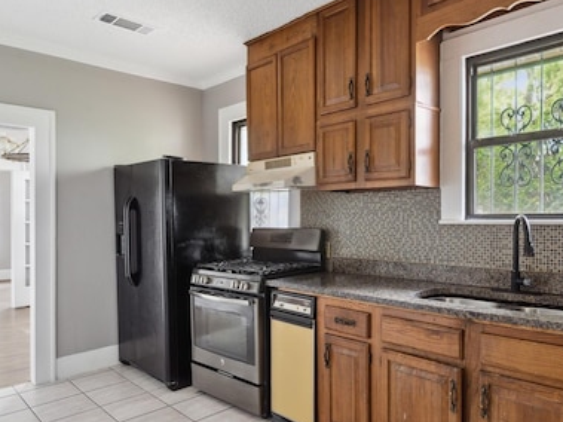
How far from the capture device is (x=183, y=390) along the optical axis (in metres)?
3.52

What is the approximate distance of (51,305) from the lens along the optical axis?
12.5 ft

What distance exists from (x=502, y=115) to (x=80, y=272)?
11.5ft

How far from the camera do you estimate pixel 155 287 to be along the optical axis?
142 inches

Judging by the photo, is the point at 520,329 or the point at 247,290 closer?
the point at 520,329

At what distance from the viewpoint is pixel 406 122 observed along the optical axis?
2.55 metres

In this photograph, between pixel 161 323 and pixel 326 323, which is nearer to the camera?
pixel 326 323

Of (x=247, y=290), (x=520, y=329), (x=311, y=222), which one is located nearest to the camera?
(x=520, y=329)

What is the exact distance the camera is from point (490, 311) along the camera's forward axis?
1.83 metres

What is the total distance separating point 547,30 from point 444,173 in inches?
35.4

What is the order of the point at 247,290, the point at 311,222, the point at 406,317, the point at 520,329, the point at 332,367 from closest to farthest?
the point at 520,329 → the point at 406,317 → the point at 332,367 → the point at 247,290 → the point at 311,222

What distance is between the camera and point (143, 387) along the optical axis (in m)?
3.60

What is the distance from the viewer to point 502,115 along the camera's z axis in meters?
2.48

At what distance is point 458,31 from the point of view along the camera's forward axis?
2.60 meters

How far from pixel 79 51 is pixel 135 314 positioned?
7.41 feet

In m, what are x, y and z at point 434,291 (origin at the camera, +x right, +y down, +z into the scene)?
(0.85, 0.45, 2.40)

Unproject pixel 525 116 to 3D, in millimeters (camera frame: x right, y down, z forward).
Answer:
(1344, -518, 2383)

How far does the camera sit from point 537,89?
7.71 feet

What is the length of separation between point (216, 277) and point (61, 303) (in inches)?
60.7

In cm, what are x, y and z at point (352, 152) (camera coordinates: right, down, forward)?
(46, -37, 282)

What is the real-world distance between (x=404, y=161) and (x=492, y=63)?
754mm

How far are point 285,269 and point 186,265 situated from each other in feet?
2.96
